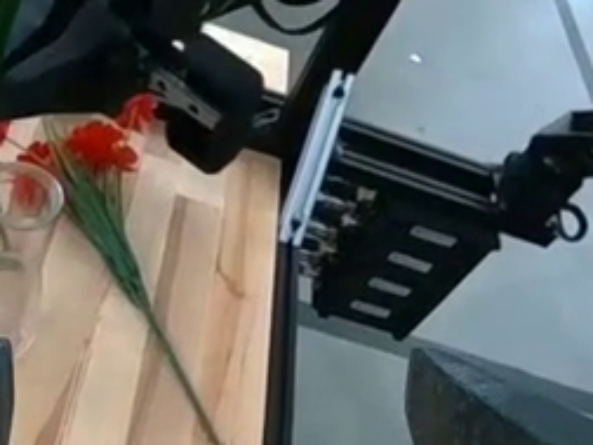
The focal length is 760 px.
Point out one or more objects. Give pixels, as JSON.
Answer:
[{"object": "clear glass vase", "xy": [3, 269]}]

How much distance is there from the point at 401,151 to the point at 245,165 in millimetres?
170

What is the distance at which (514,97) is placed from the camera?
9.441 feet

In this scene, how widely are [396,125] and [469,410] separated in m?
2.411

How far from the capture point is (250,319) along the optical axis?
0.601 metres

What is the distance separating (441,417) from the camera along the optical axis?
0.107m

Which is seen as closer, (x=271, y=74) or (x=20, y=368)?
(x=20, y=368)

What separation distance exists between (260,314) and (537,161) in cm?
32.5

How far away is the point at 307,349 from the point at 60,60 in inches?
57.29

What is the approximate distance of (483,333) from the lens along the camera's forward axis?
202.5cm

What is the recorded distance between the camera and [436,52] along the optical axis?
287.6 cm

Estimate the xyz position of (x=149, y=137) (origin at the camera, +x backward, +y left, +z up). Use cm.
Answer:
(-69.2, 13.6, 7.8)

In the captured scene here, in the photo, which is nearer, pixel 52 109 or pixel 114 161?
pixel 52 109

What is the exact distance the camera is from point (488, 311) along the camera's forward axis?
2087mm

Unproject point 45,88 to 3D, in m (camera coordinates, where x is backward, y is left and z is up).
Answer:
(-0.341, 0.116, 0.063)

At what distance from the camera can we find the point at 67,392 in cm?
49.0

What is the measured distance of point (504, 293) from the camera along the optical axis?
2167mm

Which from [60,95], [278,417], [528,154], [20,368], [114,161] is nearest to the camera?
[60,95]
